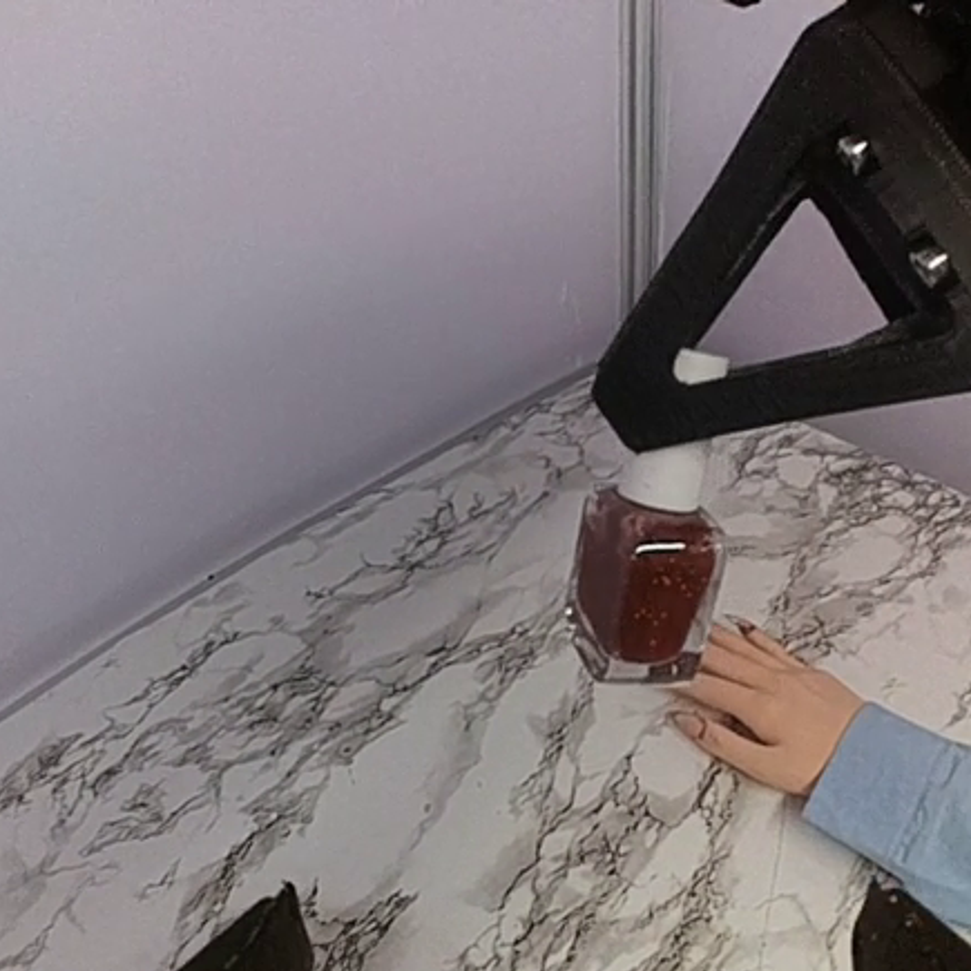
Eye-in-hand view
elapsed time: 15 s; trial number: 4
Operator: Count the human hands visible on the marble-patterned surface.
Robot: There is one human hand on the surface.
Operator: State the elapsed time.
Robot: 15 s
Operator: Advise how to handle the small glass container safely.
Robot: Keep it upright with a firm but gentle grip on its cap, and avoid knocking the glass against the table or the nearby hand.
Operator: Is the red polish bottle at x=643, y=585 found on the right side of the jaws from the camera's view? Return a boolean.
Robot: True
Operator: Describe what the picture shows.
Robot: A black gripper holds a white-capped bottle of dark red nail polish above a white marble-patterned table, with a person's hand in a light blue sleeve resting nearby and pale walls behind.
